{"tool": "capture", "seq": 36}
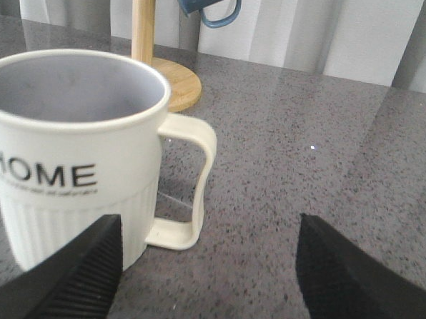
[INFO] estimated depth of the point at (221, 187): 0.260 metres.
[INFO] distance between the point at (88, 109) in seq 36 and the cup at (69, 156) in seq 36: 0.079 metres.
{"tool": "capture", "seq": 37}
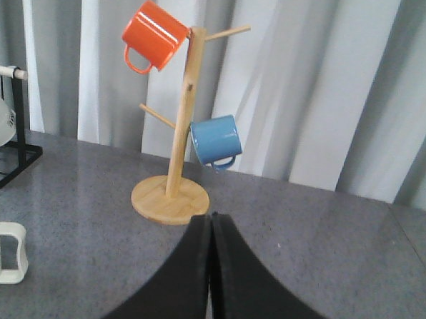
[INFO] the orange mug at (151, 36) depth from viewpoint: 0.452 metres.
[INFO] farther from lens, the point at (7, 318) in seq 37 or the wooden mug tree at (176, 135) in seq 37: The wooden mug tree at (176, 135) in seq 37.
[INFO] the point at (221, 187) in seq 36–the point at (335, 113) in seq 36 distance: 0.193 metres.
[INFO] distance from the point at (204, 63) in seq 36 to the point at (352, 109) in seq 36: 0.198 metres.
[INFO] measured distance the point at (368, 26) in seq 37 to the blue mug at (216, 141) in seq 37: 0.307 metres.
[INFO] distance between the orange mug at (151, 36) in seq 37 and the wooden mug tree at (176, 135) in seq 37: 0.148 metres.
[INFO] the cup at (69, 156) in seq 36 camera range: 0.135 metres.
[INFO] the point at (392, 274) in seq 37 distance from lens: 0.522 metres.
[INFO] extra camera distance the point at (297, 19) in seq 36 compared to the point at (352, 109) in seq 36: 0.065 metres.
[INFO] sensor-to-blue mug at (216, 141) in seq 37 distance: 0.517 metres.
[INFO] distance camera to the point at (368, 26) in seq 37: 0.557 metres.
